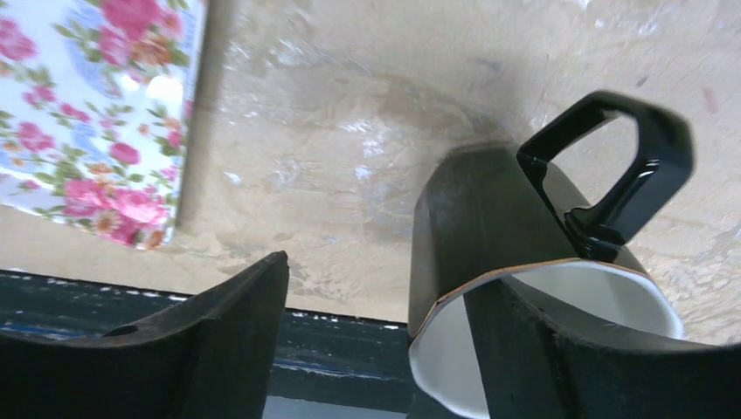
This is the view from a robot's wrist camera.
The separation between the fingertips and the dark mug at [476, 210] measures 5 cm.
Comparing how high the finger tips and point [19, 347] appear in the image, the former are higher.
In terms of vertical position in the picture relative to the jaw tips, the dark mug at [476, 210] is further up.
